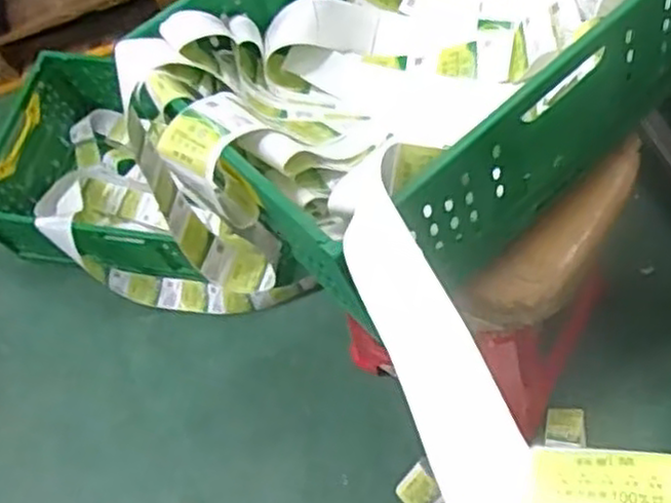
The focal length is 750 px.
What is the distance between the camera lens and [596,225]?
837mm

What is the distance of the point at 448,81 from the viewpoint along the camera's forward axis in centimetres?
93.7

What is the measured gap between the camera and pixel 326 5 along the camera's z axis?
37.80 inches

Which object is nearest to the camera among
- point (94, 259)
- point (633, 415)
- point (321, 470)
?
point (633, 415)

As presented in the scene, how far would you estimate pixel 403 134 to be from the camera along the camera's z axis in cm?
93.0

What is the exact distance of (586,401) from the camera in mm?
1423

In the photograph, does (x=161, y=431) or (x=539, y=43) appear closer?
(x=539, y=43)

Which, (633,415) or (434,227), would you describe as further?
(633,415)

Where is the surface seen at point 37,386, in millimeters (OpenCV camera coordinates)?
(-652, 300, 1854)

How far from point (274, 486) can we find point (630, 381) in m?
0.74

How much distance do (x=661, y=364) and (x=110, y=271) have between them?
1182mm

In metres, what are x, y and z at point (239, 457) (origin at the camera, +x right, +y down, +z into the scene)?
(-0.183, 0.412, 1.587)

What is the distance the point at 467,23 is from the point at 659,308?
744 mm

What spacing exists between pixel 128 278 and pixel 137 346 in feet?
0.49

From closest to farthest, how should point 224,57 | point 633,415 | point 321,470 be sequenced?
point 224,57 → point 633,415 → point 321,470

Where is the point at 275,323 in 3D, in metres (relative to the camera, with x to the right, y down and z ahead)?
(-0.120, 0.153, 1.667)

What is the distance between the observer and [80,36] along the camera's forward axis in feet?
7.02

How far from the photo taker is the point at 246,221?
829 mm

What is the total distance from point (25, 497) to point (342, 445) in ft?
2.17

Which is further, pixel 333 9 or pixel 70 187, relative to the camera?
pixel 70 187

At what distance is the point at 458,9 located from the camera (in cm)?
96.9

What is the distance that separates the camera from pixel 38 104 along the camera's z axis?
196.7cm

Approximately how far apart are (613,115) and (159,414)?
1.19 meters
